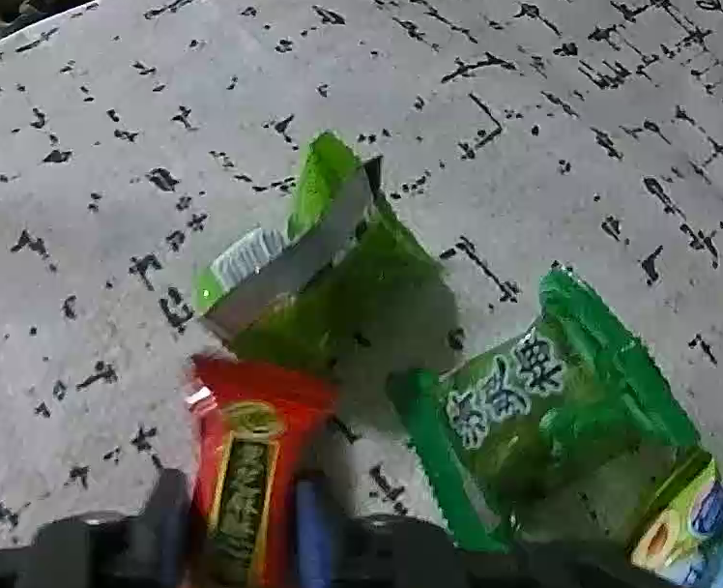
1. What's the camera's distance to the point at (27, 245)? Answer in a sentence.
In this image, the depth of the point at (27, 245) is roughly 18.5 centimeters.
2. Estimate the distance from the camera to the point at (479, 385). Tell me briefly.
The point at (479, 385) sits 15.9 centimeters from the camera.
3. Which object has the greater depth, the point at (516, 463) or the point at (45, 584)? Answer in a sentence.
Of the point at (516, 463) and the point at (45, 584), the camera is farther from the point at (516, 463).
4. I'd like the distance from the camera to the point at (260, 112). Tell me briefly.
The depth of the point at (260, 112) is 22.0 centimeters.
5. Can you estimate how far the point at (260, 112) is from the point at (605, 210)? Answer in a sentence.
The point at (605, 210) and the point at (260, 112) are 11.0 centimeters apart.
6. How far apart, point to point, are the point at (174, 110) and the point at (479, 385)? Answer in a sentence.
Taking depth into account, the point at (174, 110) and the point at (479, 385) are 13.0 centimeters apart.
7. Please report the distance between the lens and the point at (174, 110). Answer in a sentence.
In this image, the depth of the point at (174, 110) is roughly 21.9 centimeters.
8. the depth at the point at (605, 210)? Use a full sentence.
The distance from the camera to the point at (605, 210) comes out to 20.8 centimeters.
